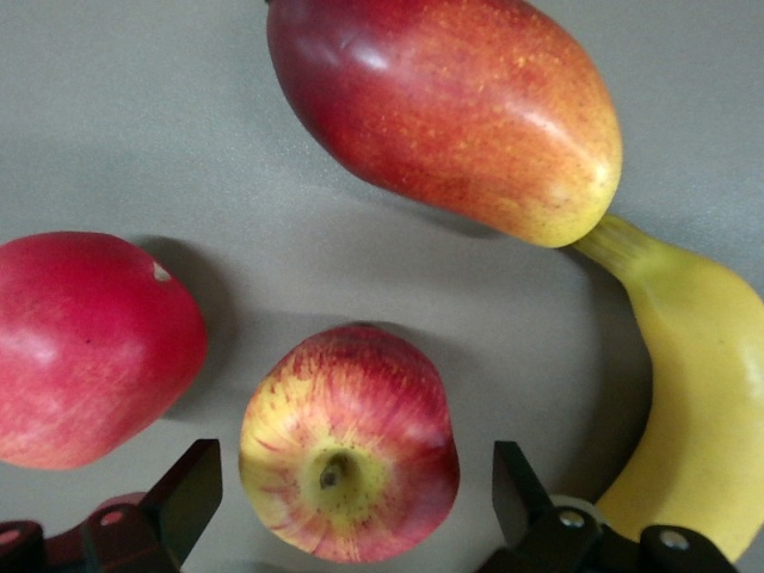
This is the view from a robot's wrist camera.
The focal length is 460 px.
Suppose the frame were flipped horizontally; would the uniformly red fruit at (90, 346) then be rightward of the apple at (349, 460)? Answer: yes
Starting from the middle of the photo, should the arm slide left or right to avoid the uniformly red fruit at (90, 346)? Answer: right
Reading the photo as a north-up map, which of the uniformly red fruit at (90, 346) or the apple at (349, 460) would you reach first when walking in from its northern edge? Answer: the uniformly red fruit
